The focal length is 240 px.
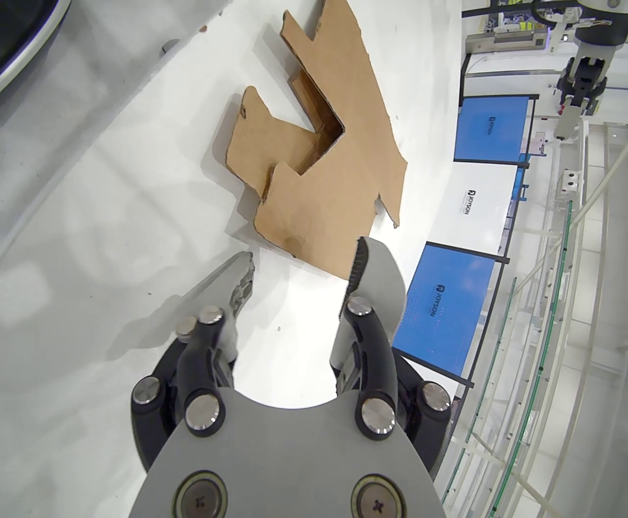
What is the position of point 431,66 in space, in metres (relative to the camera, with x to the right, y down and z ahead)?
(0.178, -0.253, 0.299)

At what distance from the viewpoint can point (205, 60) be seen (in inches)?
3.40

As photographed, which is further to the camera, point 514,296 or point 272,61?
point 514,296

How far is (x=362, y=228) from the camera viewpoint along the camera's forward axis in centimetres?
22.9

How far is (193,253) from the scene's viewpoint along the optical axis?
105 mm

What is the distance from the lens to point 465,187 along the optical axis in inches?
121.76

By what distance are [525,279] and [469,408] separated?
2.445 meters

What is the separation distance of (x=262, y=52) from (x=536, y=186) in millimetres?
5969

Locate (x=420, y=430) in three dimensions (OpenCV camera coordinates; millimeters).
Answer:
(33, 48, 62)

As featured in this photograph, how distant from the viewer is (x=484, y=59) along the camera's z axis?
300.4 centimetres

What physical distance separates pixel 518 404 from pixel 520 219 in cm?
316.6

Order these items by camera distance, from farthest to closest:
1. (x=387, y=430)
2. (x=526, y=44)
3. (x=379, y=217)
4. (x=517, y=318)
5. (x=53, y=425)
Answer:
(x=517, y=318)
(x=526, y=44)
(x=379, y=217)
(x=53, y=425)
(x=387, y=430)

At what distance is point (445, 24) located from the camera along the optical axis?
12.04 inches

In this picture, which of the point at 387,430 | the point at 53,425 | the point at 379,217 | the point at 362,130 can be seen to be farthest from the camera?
the point at 379,217

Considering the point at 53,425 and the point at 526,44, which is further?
the point at 526,44

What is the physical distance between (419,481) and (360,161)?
19.1cm

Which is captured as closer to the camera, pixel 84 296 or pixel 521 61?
pixel 84 296

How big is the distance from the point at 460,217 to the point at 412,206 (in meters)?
3.261

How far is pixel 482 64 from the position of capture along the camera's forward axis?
300.9 centimetres

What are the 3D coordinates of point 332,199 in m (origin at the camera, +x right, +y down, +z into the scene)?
(0.023, -0.040, 0.176)

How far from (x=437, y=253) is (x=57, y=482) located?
3507mm

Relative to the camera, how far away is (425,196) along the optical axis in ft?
1.546

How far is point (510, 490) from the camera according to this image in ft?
10.131
